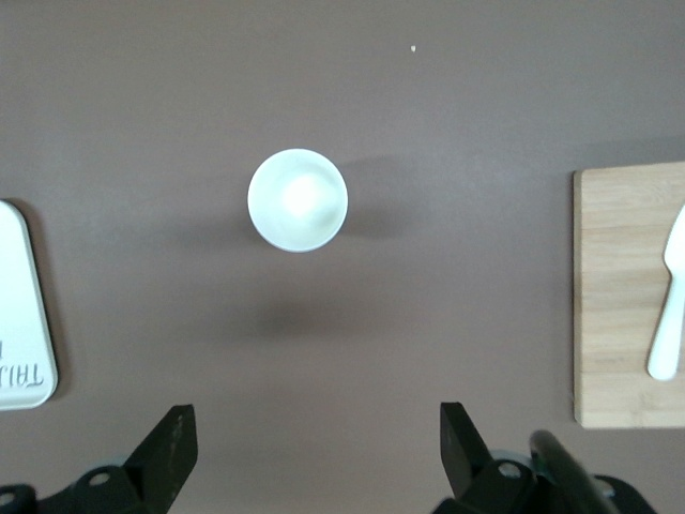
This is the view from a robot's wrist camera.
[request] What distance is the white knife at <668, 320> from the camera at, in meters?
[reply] approximately 0.361 meters
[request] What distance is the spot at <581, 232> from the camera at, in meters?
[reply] approximately 0.362 meters
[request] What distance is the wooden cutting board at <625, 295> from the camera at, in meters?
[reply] approximately 0.365 meters
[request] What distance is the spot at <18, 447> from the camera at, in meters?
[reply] approximately 0.455 meters
